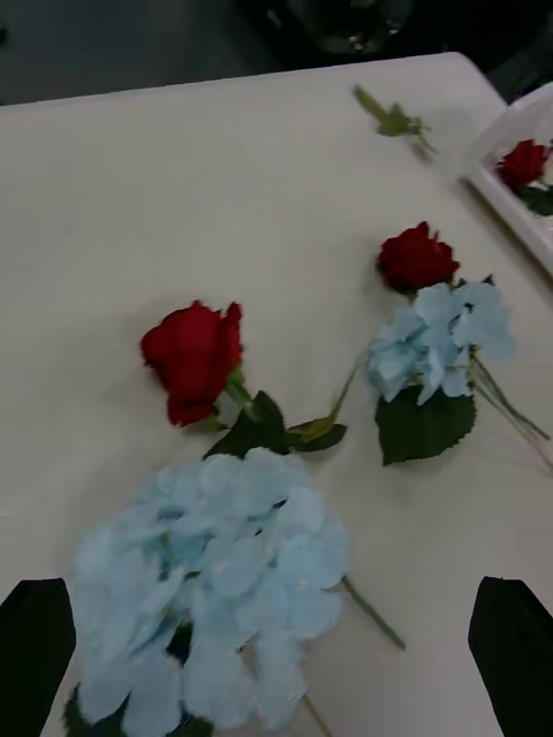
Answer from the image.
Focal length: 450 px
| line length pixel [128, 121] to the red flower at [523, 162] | 63.1 cm |
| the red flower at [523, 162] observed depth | 73.4 cm |
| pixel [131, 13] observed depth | 172.9 cm |
